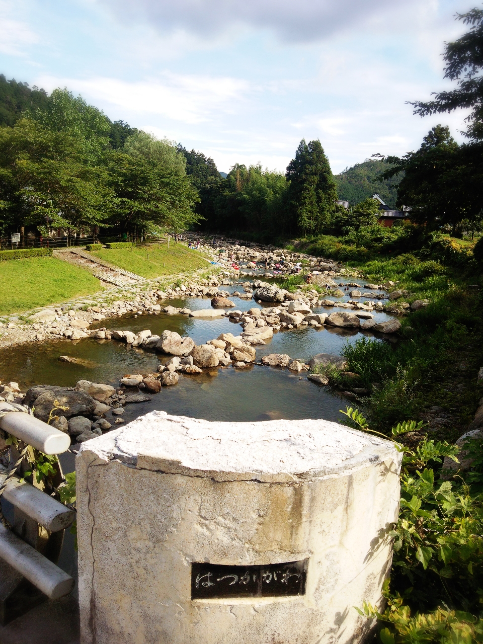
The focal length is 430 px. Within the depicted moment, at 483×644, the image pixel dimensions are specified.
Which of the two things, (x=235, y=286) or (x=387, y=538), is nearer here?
(x=387, y=538)

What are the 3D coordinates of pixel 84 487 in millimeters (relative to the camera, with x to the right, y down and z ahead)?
(-996, 1051, 2695)

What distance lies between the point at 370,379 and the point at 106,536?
11.0 metres

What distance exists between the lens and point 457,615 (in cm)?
248

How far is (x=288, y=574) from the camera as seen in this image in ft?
8.82

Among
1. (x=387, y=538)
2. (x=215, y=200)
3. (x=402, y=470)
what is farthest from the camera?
(x=215, y=200)

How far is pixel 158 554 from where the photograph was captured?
263 centimetres

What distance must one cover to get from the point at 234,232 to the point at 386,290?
4144 centimetres

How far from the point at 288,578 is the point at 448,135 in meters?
42.0

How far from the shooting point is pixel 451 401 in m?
9.24

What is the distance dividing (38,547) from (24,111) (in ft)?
222

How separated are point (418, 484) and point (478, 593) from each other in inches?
33.4

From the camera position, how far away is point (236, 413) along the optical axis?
11062mm

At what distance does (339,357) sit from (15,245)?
2080cm

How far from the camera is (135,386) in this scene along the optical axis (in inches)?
486

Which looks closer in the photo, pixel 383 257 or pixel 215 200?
pixel 383 257

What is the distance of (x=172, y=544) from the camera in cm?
260

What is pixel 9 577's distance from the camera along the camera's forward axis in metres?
3.44

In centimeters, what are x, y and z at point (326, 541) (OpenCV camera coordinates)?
(53, 138, 267)

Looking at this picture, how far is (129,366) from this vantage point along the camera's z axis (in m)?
14.1

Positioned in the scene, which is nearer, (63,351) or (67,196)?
(63,351)

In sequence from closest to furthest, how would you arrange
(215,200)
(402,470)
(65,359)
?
(402,470) → (65,359) → (215,200)

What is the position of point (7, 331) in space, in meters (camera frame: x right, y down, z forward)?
(-8.58, 0.36, 15.58)
